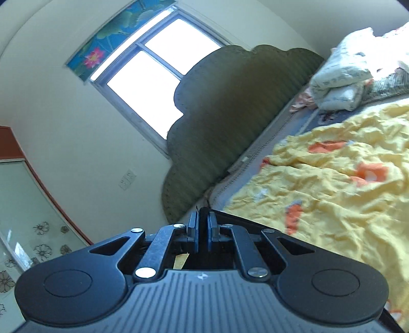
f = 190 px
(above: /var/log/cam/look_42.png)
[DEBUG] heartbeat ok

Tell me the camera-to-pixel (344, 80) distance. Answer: ~0.50 m
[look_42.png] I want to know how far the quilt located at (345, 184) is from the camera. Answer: ~0.29 m
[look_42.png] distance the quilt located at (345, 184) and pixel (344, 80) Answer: ~0.48 m
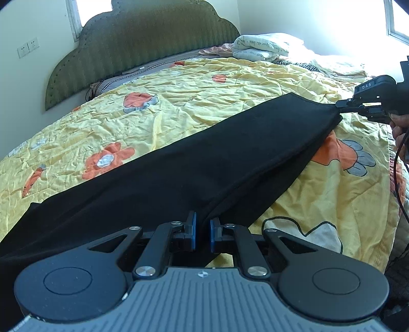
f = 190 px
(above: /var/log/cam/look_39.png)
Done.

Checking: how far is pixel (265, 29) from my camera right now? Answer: ~1.62 m
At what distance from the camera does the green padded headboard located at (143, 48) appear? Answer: ~1.28 m
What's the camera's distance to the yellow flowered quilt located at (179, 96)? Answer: ~0.46 m
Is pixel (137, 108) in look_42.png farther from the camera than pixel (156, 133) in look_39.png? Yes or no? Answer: Yes
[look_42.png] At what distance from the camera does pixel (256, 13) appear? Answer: ~1.42 m
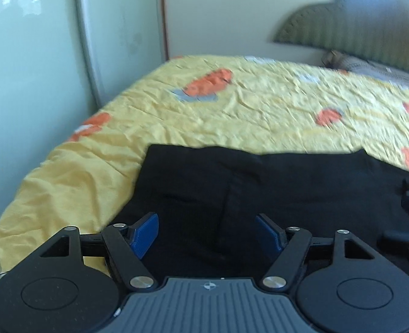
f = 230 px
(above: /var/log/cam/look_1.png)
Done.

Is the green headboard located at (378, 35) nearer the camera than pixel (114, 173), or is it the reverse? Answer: Pixel (114, 173)
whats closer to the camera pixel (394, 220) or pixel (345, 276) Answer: Pixel (345, 276)
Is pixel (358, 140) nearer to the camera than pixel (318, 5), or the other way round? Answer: Pixel (358, 140)
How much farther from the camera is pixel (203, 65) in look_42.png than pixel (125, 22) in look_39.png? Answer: 0.38 m
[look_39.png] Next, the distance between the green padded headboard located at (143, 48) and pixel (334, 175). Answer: ~1.62 m
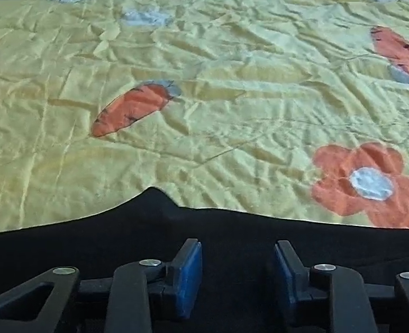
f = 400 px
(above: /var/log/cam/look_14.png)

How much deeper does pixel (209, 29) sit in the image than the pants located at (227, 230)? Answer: ~0.27 m
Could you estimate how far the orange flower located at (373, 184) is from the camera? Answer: ~0.27 m
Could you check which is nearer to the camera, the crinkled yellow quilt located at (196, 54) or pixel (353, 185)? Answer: Pixel (353, 185)
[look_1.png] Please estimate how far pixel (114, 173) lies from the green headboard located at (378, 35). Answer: ~1.70 m
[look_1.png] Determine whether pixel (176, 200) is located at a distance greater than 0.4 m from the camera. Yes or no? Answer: No
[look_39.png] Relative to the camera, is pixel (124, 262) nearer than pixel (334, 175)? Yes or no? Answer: Yes
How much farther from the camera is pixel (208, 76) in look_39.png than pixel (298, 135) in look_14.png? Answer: 0.27 m
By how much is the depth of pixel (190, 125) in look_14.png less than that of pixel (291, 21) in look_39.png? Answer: 1.01 m
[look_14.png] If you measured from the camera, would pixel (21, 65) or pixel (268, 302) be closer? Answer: Pixel (268, 302)
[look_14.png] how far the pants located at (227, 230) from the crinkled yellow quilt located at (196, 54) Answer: ~0.27 m
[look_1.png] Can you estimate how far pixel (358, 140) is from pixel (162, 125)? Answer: ~0.33 m
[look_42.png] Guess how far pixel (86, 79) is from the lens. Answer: ~1.42 m
